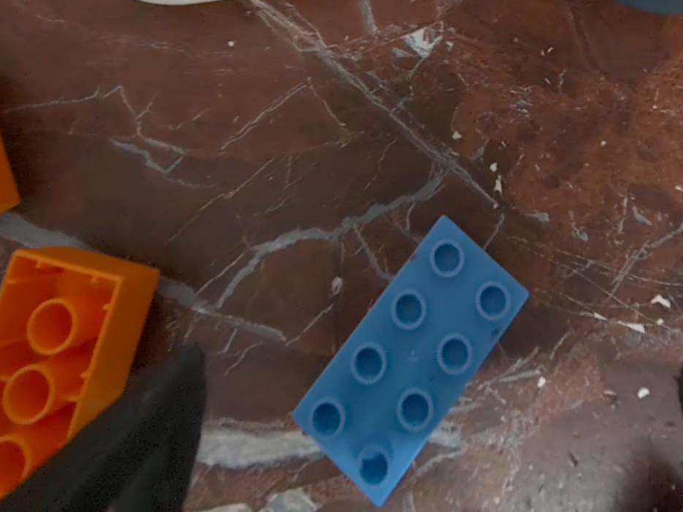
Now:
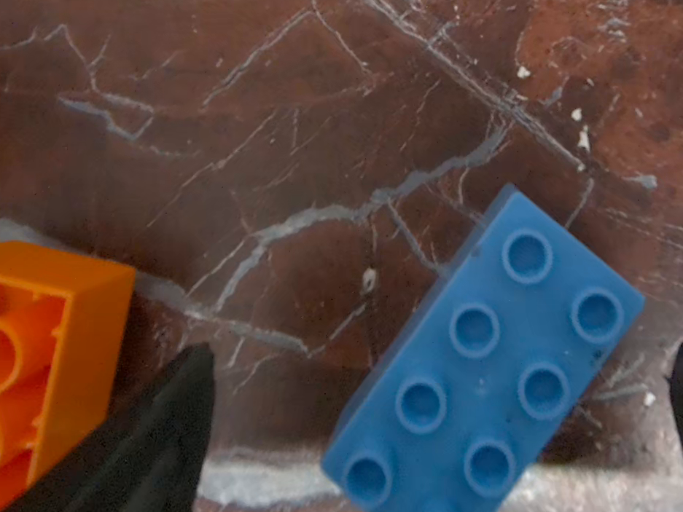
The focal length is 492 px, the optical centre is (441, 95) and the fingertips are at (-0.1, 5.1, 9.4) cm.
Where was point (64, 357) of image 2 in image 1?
[108, 329]
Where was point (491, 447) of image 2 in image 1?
[417, 395]
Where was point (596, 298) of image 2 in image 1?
[492, 288]
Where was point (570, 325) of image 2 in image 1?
[474, 308]
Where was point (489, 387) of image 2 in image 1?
[418, 356]
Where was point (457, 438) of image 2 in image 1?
[393, 390]
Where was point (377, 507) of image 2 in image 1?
[332, 439]
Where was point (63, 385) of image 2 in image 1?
[104, 353]
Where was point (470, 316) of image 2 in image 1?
[406, 299]
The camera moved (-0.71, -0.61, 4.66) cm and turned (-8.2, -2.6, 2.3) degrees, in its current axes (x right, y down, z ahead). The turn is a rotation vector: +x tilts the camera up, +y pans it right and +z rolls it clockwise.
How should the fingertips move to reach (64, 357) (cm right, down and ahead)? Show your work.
In image 1: (108, 329)
Lens distortion: small
Without the rotation = (108, 329) rotated by (8.2, 2.6, -2.3) degrees = (164, 254)
Disparity in y = 254 − 357 = -103 px
Pixels from centre = 254 − 95 = 159 px
Depth = (focal length × move down − pixels from centre × move ahead) / disparity = (492 × (-0.61) − 159 × 4.66) / (-103) = (-300.12 − 740.94) / (-103) = -1041.06 / (-103) = 10.1 cm
Right of the camera ≈ -7.8 cm
Down from the camera ≈ 5.1 cm
Offset = (right, down, depth) − fingertips = (-7.8, 5.1, 10.1) − (-0.1, 5.1, 9.4) = (-7.7, 0.0, 0.7) cm
If I closed now, would that point be between the fingertips? no
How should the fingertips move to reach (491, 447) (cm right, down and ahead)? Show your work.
In image 1: (417, 395)
Lens distortion: small
Without the rotation = (417, 395) rotated by (8.2, 2.6, -2.3) degrees = (450, 306)
Disparity in y = 306 − 447 = -141 px
Pixels from centre = 306 − 95 = 211 px
Depth = (focal length × move down − pixels from centre × move ahead) / disparity = (492 × (-0.61) − 211 × 4.66) / (-141) = (-300.12 − 983.26) / (-141) = -1283.38 / (-141) = 9.1 cm
Right of the camera ≈ 0.9 cm
Down from the camera ≈ 6.1 cm
Offset = (right, down, depth) − fingertips = (0.9, 6.1, 9.1) − (-0.1, 5.1, 9.4) = (1.0, 1.0, -0.3) cm
If I closed now, would that point be between the fingertips? yes
